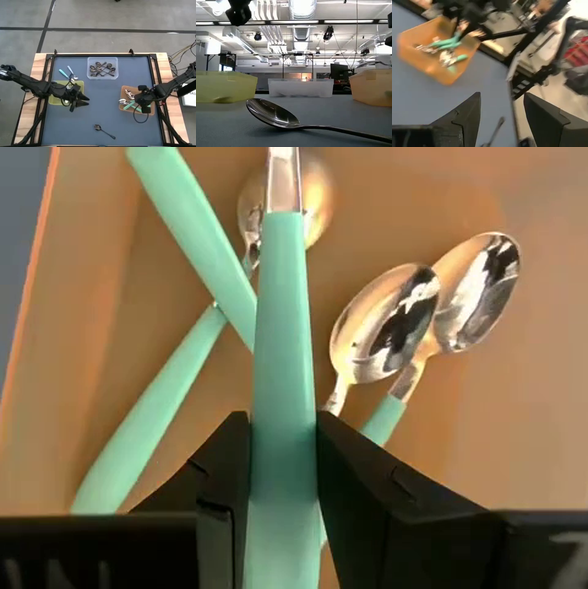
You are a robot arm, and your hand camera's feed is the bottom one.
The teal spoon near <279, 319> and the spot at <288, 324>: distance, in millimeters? 3 mm
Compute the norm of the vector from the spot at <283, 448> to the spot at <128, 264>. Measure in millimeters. 123 mm
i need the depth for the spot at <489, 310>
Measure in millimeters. 180 mm
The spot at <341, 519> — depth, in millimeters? 87 mm
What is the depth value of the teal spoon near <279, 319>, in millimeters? 107 mm
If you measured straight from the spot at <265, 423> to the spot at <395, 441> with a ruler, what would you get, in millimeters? 116 mm
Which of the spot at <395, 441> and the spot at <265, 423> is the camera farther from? The spot at <395, 441>
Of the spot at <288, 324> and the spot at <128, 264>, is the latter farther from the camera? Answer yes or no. Yes
